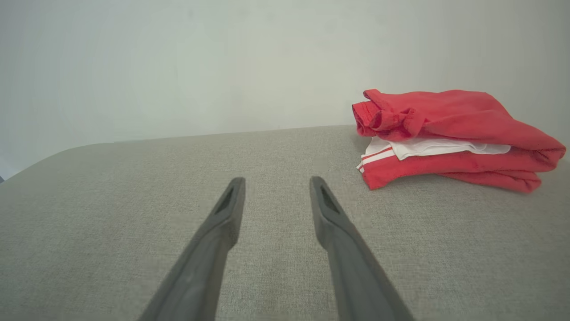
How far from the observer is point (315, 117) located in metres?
0.563

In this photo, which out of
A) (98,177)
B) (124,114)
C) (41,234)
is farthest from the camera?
(124,114)

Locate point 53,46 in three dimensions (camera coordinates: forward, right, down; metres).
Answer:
(0.544, -0.619, -0.352)

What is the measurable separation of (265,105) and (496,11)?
520 mm

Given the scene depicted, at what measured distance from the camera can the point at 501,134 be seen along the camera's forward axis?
0.204m

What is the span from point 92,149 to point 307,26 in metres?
0.543

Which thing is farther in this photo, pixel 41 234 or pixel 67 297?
pixel 41 234

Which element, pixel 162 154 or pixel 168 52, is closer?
pixel 162 154

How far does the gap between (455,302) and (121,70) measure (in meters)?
0.779

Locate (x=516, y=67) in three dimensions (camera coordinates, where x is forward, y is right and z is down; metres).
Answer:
(0.444, 0.504, -0.238)

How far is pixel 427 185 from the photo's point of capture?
0.778ft

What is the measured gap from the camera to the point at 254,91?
54.7cm

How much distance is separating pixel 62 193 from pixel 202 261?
1.268 ft

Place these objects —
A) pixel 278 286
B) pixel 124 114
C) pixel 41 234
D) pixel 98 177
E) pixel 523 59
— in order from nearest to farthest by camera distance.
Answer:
pixel 278 286, pixel 41 234, pixel 98 177, pixel 523 59, pixel 124 114

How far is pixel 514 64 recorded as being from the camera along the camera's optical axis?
1.451ft

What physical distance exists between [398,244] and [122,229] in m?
0.276

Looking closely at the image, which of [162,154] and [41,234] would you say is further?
[162,154]

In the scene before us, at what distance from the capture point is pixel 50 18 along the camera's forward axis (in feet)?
1.675

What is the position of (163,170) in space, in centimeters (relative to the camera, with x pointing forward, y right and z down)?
(32.0, -18.0, -1.0)

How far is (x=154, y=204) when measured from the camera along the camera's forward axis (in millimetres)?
257

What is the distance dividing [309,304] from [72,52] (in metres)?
0.820

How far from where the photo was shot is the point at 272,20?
0.464 m

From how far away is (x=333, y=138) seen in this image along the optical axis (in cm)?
35.8
